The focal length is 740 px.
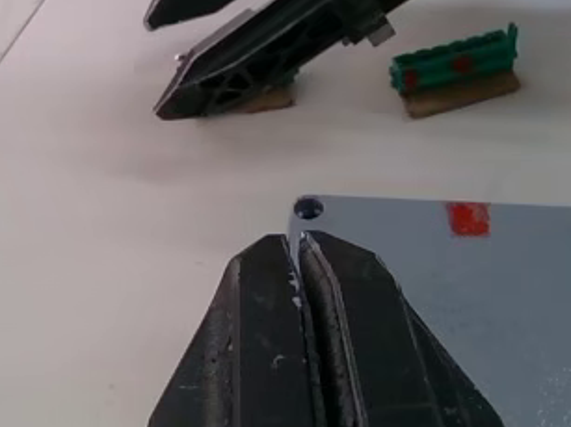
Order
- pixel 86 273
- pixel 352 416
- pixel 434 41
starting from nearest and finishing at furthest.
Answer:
pixel 352 416 < pixel 86 273 < pixel 434 41

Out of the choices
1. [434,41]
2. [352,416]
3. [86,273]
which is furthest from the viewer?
[434,41]

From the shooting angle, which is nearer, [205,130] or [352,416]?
[352,416]

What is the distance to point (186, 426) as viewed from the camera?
6.4 centimetres

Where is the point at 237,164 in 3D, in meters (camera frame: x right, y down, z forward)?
(-0.018, -0.019, 0.271)

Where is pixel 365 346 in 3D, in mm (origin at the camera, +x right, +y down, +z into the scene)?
(7, 12, 69)

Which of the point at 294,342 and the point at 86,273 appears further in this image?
the point at 86,273

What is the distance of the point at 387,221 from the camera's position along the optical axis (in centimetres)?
17.8

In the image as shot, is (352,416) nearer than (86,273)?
Yes

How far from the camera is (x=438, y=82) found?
273mm

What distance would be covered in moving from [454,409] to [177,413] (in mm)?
24

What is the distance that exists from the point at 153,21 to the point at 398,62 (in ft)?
0.322

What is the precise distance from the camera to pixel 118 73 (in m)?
0.314

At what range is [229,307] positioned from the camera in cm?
7.6

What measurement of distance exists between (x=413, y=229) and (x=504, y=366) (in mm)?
39

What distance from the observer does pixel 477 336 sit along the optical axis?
0.512 feet

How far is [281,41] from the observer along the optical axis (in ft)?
0.849

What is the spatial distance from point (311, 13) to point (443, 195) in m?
0.076

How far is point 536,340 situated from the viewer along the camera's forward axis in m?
0.154

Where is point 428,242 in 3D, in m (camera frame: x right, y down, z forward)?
(0.033, 0.006, 0.173)

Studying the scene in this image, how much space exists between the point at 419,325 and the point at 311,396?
1.4cm

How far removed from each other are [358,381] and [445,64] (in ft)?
0.731

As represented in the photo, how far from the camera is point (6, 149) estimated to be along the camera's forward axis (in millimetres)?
294
